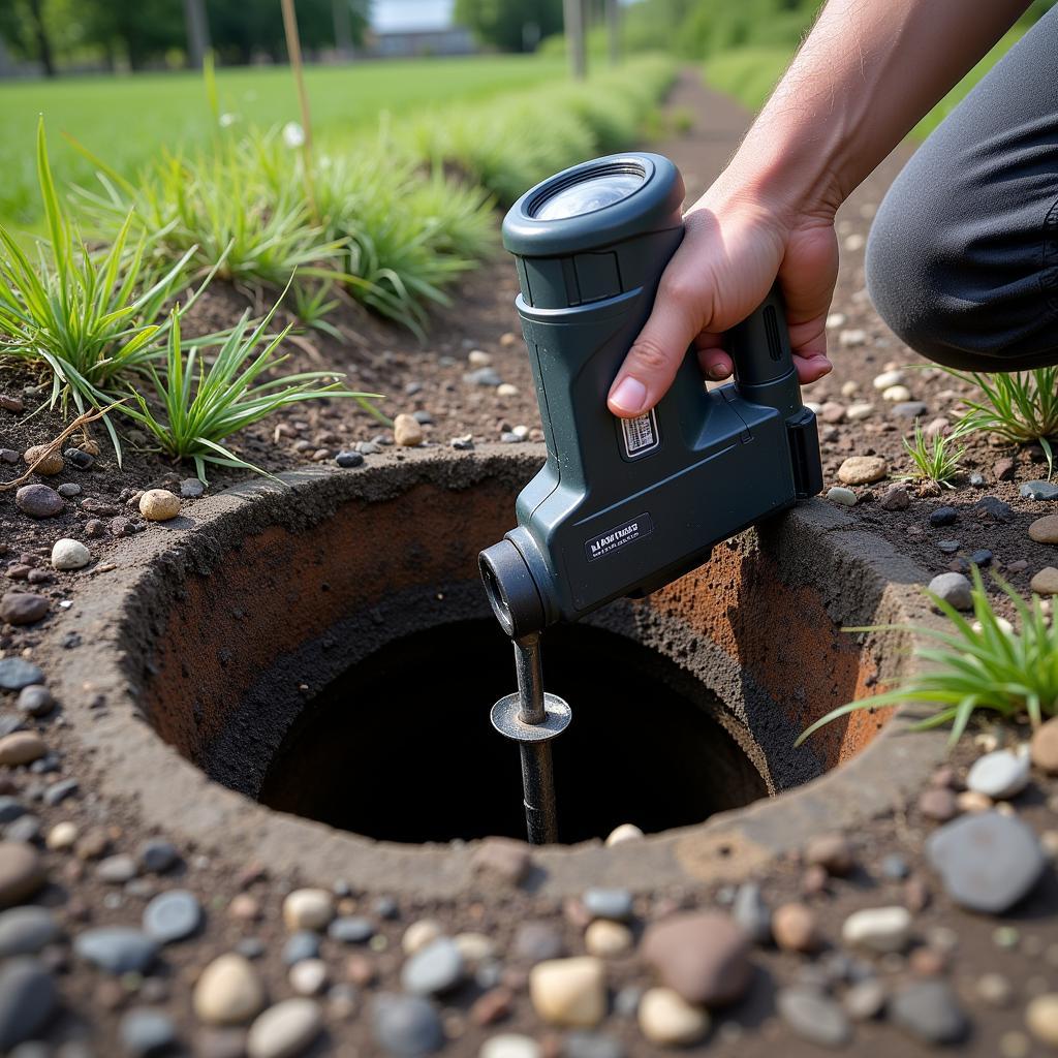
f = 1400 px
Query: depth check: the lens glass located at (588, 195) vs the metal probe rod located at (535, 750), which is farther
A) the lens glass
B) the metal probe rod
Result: B) the metal probe rod
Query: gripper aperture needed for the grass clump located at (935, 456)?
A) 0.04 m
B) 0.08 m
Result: A) 0.04 m
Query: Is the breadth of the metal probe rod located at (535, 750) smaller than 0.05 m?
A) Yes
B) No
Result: A) Yes
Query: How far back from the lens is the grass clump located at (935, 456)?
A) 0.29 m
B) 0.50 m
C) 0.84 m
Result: C) 0.84 m
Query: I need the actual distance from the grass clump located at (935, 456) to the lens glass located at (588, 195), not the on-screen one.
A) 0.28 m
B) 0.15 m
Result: A) 0.28 m
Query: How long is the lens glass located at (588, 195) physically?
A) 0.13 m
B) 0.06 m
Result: B) 0.06 m
